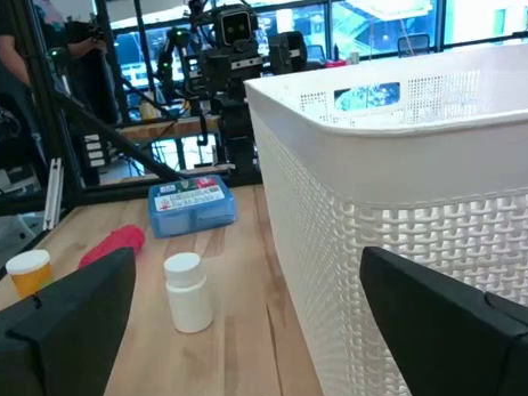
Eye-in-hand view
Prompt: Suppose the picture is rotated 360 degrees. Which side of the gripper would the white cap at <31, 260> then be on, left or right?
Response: left

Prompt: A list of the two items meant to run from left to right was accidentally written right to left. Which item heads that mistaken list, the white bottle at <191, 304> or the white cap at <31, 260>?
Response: the white bottle

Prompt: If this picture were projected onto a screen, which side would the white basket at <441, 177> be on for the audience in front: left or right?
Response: right

